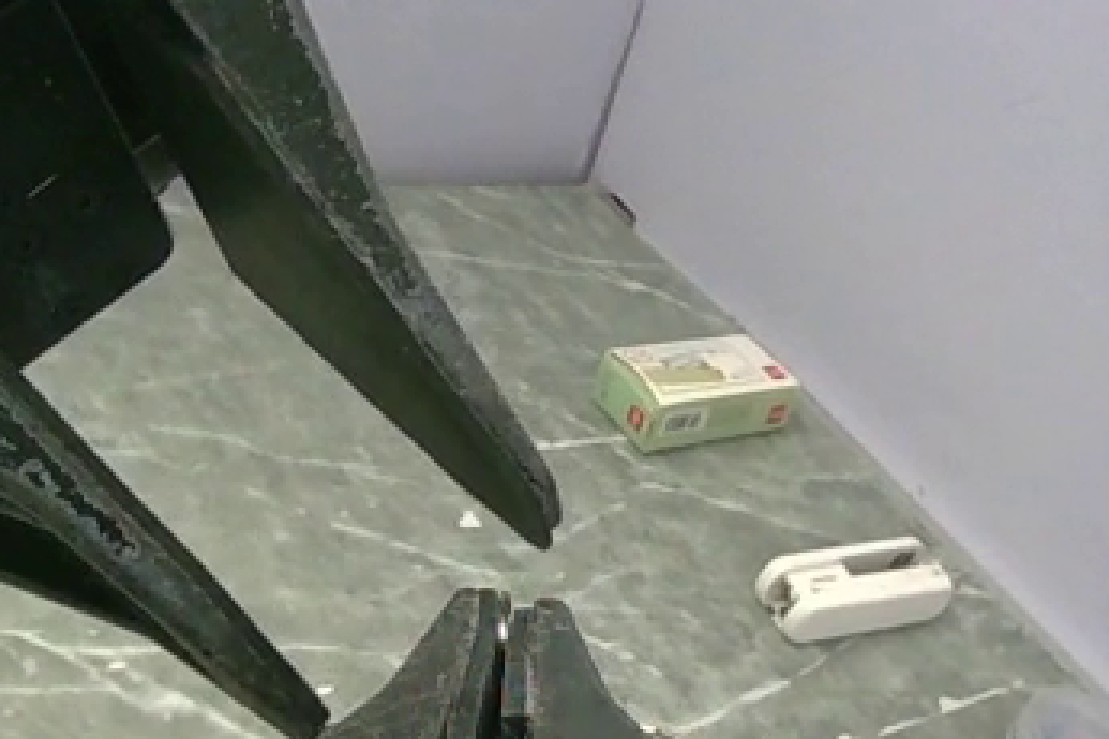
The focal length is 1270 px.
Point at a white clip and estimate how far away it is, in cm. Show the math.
Position in the image: (882, 586)
Edge pixels: (847, 548), (861, 630)
Size in pixels = √((861 − 847)² + (630 − 548)²) = 83 px
Physical size ≈ 4.2 cm
Distance from the camera = focal length × physical size / size in pixels = 1270 × 4.2 / 83 = 64.3 cm
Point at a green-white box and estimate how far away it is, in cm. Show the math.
Position in the image: (718, 387)
Edge pixels: (599, 404), (794, 382)
Size in pixels = √((794 − 599)² + (404 − 382)²) = 196 px
Physical size ≈ 11.8 cm
Distance from the camera = focal length × physical size / size in pixels = 1270 × 11.8 / 196 = 76.5 cm
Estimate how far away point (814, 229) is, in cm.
81.8
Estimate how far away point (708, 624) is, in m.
0.62
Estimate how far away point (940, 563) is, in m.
0.71
